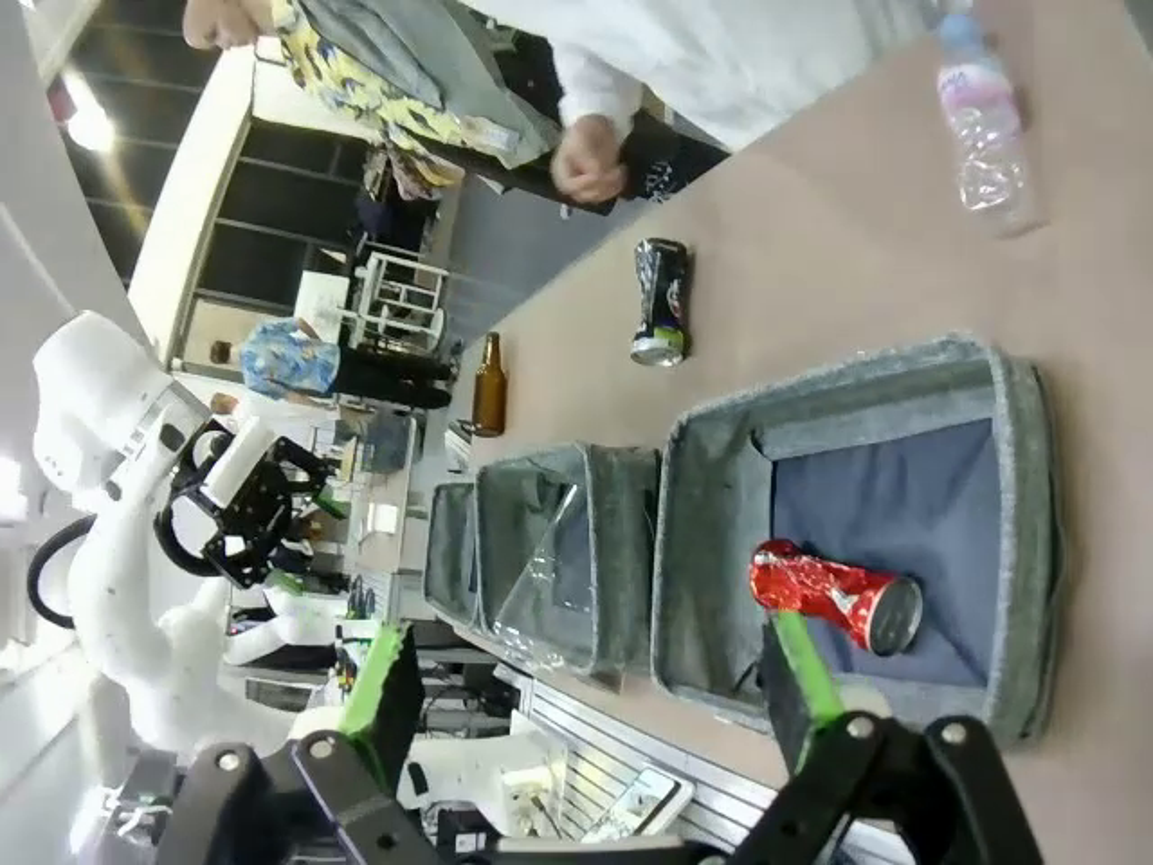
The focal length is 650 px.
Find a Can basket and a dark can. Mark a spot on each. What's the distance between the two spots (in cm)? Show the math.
Can basket: pixel (1027, 539), depth: about 25.9 cm
Dark can: pixel (662, 298), depth: about 64.7 cm
Gap in the image plane: about 23.5 cm
Depth gap = 64.7 - 25.9 = 38.8 cm
Total distance = sqrt(gap in the image plane^2 + depth gap^2) = sqrt(23.5^2 + 38.8^2) = 45.4 cm
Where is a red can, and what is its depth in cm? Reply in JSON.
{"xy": [835, 595], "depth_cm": 38.5}
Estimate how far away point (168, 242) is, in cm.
437.0
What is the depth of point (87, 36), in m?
3.55
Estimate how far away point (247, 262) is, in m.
4.88
